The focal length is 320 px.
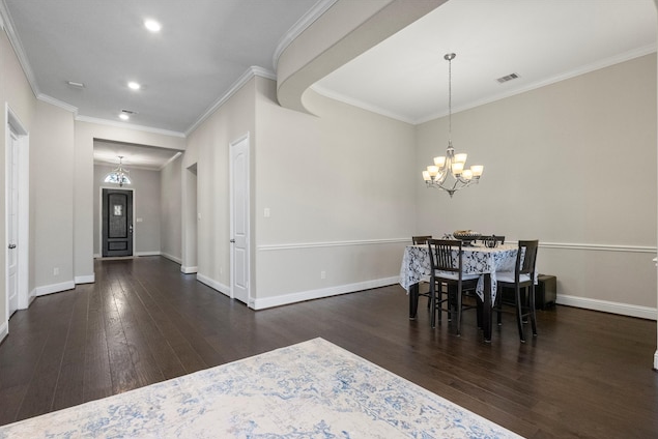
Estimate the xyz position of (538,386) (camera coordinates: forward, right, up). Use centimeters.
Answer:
(221, 144, -115)

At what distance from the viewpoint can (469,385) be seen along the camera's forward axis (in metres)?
2.23

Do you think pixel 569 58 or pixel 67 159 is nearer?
pixel 569 58

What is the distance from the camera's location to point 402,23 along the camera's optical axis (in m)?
2.51

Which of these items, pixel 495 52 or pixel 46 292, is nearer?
pixel 495 52

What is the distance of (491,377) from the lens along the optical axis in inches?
92.1

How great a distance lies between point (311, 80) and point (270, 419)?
3184 millimetres

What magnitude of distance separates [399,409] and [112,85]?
17.4ft

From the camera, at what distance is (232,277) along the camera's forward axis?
4789 millimetres

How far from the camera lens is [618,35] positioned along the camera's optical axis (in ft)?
11.4

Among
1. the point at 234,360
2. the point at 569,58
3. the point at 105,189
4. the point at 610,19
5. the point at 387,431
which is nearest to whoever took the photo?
the point at 387,431

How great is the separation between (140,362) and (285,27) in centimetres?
335

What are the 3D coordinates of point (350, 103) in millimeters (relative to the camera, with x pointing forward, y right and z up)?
(5258, 356, 1912)

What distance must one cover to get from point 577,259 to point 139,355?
521 cm

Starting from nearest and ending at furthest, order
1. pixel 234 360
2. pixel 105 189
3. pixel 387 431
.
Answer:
1. pixel 387 431
2. pixel 234 360
3. pixel 105 189

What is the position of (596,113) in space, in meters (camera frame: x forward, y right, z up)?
(4.12, 3.44, 1.37)

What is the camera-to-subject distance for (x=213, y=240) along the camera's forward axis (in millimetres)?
5570

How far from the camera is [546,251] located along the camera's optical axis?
4.56 m

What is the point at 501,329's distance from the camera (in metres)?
3.39

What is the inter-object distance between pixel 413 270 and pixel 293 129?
253 cm

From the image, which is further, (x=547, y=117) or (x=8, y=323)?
(x=547, y=117)

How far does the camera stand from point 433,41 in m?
3.52

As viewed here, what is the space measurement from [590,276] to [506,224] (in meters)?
1.25
